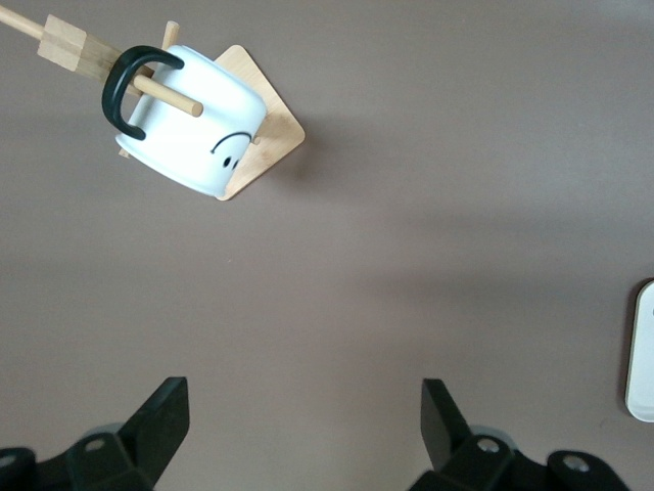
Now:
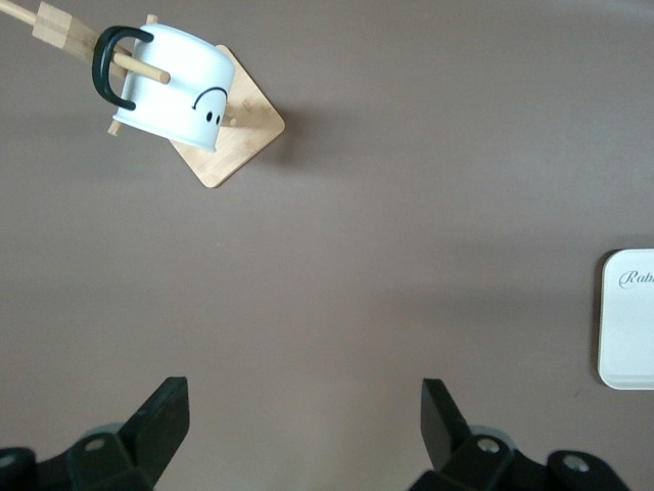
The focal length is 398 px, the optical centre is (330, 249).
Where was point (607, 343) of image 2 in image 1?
[637, 373]
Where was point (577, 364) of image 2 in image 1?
[604, 394]
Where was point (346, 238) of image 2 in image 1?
[368, 258]
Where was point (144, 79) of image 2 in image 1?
[167, 105]
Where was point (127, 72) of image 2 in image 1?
[144, 94]
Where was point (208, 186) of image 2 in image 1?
[220, 199]
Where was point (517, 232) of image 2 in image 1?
[548, 256]
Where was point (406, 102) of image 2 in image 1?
[437, 115]
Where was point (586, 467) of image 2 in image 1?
on the gripper
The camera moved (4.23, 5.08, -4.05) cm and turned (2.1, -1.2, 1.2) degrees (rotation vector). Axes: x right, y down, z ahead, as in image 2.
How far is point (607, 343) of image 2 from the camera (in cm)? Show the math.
Same point in image 1: (637, 373)
Lens distortion: small
Corrected for the turn = (637, 373) rotated by (-2.1, 1.2, -1.2) degrees = (657, 385)
Disparity in x = 657 - 607 = 50 px
Pixels from centre = 657 - 330 = 327 px
Depth = (focal length * move right - pixels from centre * move ahead) / disparity = (398 * 4.23 - 327 * (-4.05)) / 50 = (1683.54 - (-1324.35)) / 50 = 3007.89 / 50 = 60.2 cm
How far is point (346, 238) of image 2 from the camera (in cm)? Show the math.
Same point in image 1: (368, 258)
Lens distortion: small
Corrected for the turn = (368, 258) rotated by (-2.1, 1.2, -1.2) degrees = (377, 272)
Disparity in y = 272 - 238 = 34 px
Pixels from centre = 272 - 249 = 23 px
Depth = (focal length * move down - pixels from centre * move ahead) / disparity = (398 * 5.08 - 23 * (-4.05)) / 34 = (2021.84 - (-93.15)) / 34 = 2114.99 / 34 = 62.2 cm
